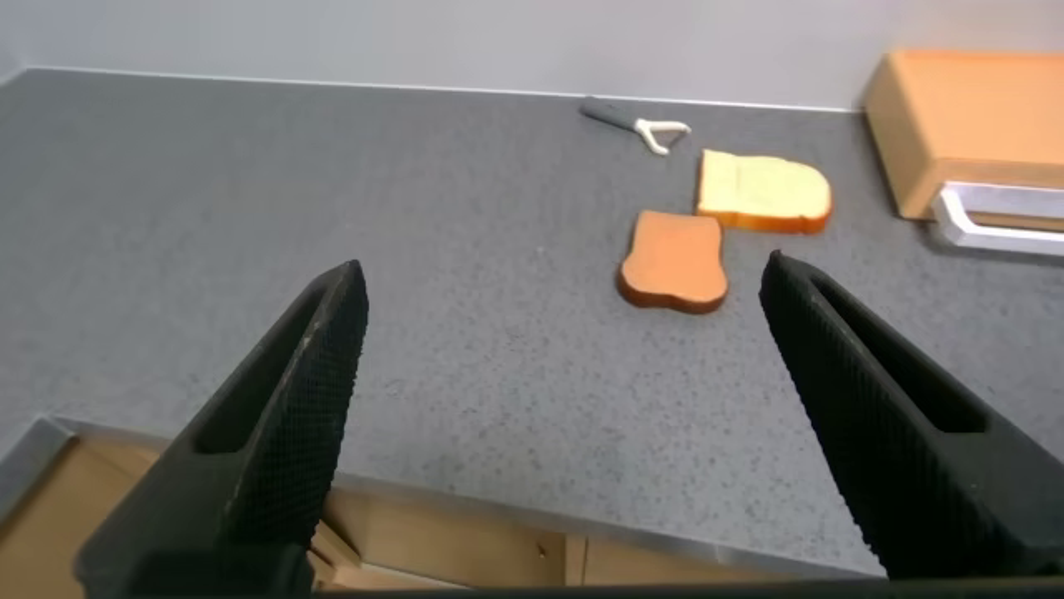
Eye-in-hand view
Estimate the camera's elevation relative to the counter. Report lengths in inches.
The camera is at 15.3 in.
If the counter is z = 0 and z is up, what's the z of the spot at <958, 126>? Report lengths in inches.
It's 2.8 in up.
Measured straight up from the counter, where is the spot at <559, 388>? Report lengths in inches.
It's 0.0 in up.
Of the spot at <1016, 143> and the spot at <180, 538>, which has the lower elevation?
The spot at <1016, 143> is lower.
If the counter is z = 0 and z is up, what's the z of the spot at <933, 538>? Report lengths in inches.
Its height is 12.3 in.
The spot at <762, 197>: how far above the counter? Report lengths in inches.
Its height is 0.8 in.
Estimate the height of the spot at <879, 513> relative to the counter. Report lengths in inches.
It's 11.9 in up.
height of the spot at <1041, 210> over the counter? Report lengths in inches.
It's 1.4 in up.
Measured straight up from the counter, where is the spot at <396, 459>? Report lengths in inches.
It's 0.0 in up.
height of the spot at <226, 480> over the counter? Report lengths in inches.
Its height is 12.8 in.
